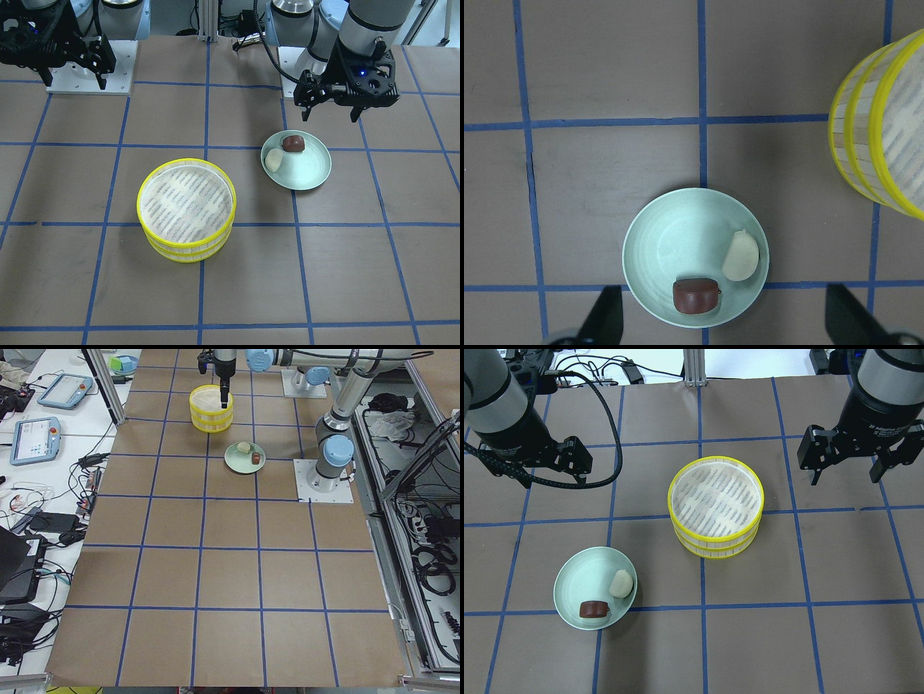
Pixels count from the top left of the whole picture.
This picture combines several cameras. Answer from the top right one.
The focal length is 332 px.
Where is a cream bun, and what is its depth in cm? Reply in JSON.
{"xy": [741, 256], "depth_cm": 43.4}
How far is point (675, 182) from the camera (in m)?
0.462
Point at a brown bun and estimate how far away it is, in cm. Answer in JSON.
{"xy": [695, 296], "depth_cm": 43.9}
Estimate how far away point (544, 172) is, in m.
0.463
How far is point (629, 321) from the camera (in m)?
0.493
